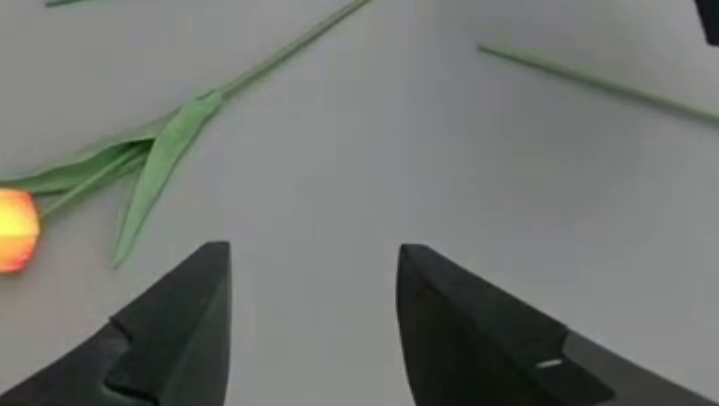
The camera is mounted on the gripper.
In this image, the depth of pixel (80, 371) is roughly 6.1 centimeters.
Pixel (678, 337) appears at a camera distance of 30.0 centimeters.
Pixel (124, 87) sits 31.4 centimeters from the camera.
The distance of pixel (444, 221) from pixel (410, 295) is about 21.1 centimeters.
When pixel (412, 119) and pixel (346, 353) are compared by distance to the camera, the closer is pixel (346, 353).
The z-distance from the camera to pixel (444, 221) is 30.9 centimeters.
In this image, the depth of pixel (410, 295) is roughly 10.1 centimeters.
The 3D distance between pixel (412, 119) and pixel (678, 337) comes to 15.2 centimeters.
